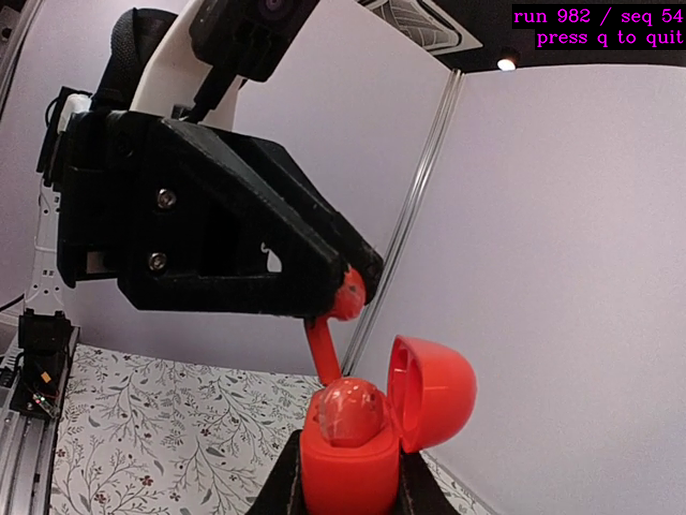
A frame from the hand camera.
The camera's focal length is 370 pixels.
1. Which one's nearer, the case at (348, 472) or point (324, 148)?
The case at (348, 472)
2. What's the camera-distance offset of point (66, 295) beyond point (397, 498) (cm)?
55.9 cm
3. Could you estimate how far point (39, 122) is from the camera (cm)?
50.2 cm
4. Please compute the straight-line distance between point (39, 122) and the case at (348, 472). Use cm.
79.6 cm
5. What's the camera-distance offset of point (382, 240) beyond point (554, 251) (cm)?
36.3 cm
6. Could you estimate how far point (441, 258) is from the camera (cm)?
87.8 cm
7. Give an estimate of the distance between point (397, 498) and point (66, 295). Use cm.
82.7 cm
